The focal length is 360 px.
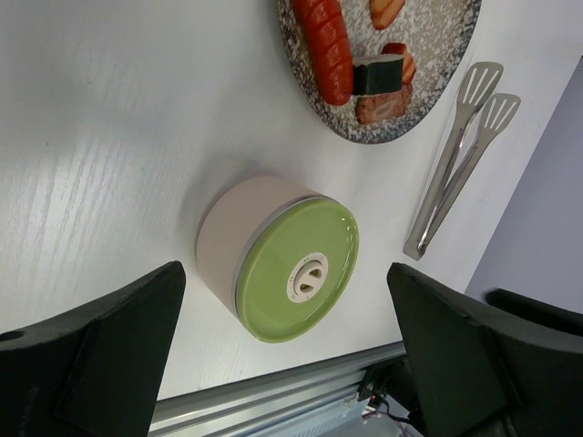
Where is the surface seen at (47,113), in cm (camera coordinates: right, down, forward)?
(-12.6, -5.6, 18.0)

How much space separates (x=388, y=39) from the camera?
315 millimetres

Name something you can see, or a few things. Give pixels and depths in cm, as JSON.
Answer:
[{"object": "lunch box", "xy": [273, 255], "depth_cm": 23.2}, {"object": "speckled grey plate", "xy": [436, 36], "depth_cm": 36.1}]

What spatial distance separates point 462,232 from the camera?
65.7 centimetres

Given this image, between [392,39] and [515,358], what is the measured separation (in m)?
0.319

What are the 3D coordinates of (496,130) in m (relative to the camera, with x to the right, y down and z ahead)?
(0.289, -0.130, 0.501)

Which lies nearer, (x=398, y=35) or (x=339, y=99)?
(x=339, y=99)

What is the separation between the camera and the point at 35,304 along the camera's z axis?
21.2 cm

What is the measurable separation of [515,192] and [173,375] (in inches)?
33.59

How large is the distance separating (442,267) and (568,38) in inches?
18.62

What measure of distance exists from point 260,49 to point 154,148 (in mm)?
100

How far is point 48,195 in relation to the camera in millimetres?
195

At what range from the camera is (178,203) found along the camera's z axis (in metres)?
0.249

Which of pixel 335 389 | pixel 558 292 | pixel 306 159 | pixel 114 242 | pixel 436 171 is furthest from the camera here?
pixel 558 292

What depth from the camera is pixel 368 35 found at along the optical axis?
298mm

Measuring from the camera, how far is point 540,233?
0.798 m

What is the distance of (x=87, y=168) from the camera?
0.203 metres

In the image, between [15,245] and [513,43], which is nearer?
[15,245]
